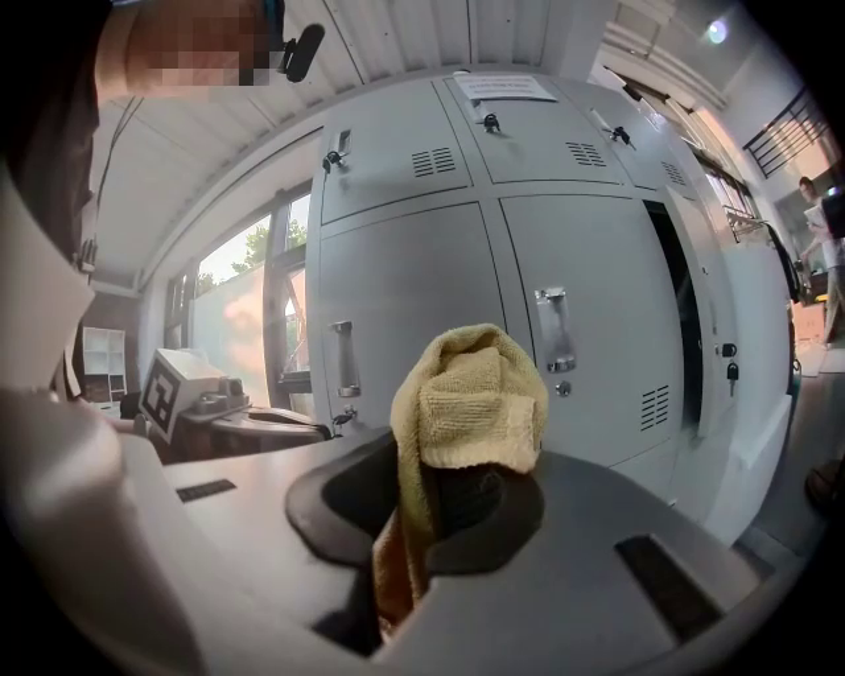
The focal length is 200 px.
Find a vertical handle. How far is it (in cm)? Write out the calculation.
Position in the image: (347, 371)
Edges: (340, 322), (349, 396)
Size in the image = √((349 − 340)² + (396 − 322)²) = 75 px
Real size ≈ 10.8 cm
Depth = focal length × real size / size in the image = 200 × 10.8 / 75 = 28.8 cm
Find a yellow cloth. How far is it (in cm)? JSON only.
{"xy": [470, 404], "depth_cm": 8.1}
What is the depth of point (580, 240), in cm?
22.6
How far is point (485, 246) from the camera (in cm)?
25.1
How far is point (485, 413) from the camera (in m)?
0.079
